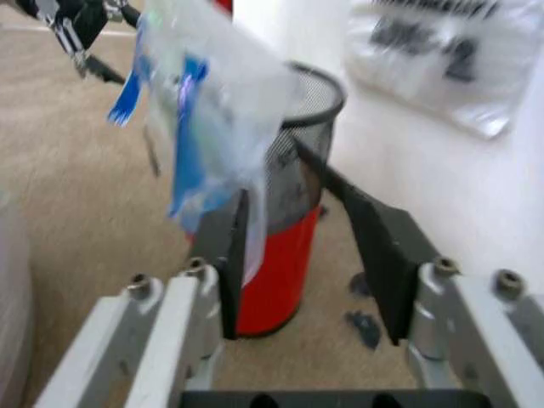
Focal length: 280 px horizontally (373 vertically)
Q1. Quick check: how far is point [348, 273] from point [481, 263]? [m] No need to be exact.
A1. 0.21 meters

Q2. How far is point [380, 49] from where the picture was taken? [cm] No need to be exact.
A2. 51 centimeters

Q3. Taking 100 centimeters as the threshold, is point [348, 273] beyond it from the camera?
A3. No

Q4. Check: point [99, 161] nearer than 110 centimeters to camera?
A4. Yes

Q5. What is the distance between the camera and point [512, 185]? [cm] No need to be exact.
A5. 38 centimeters

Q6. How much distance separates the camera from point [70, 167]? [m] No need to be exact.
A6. 0.71 meters

